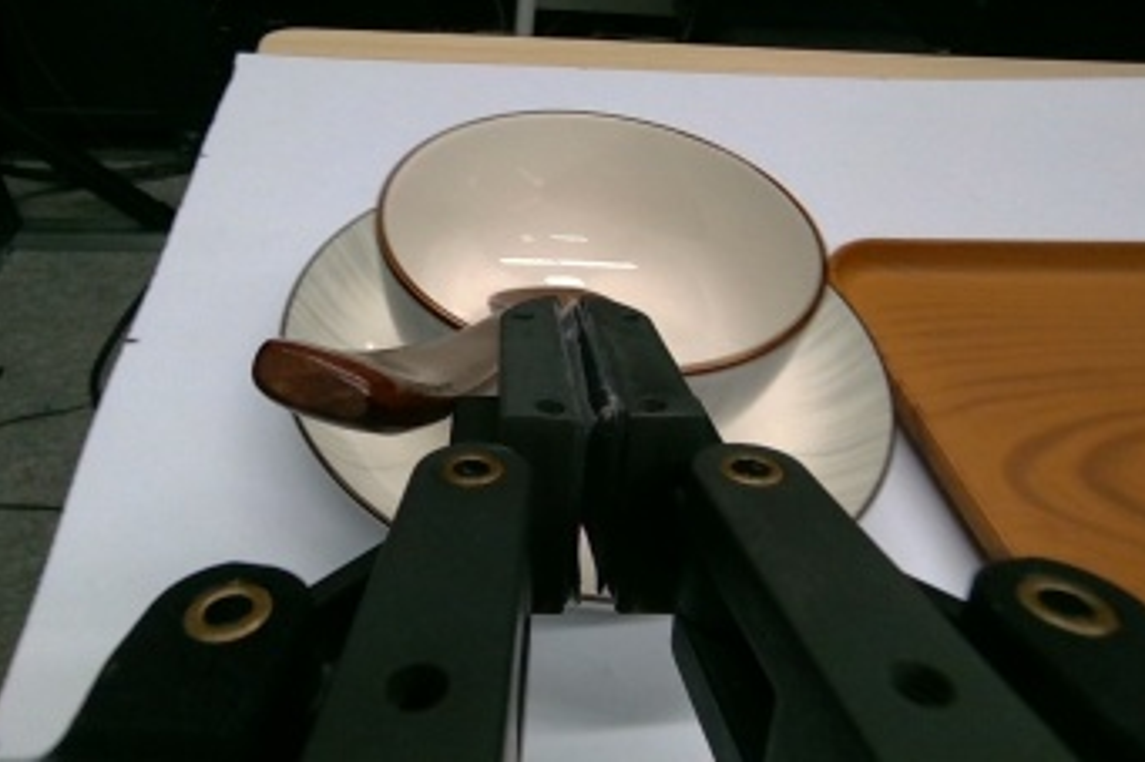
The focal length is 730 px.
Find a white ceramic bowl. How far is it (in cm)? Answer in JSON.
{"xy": [592, 199], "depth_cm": 23.0}
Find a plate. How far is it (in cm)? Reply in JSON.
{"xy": [804, 404], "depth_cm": 22.9}
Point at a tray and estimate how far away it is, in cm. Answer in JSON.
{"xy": [1056, 344], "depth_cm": 28.1}
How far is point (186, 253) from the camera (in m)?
0.27
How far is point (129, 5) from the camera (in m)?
1.27
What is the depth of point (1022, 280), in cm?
31.1
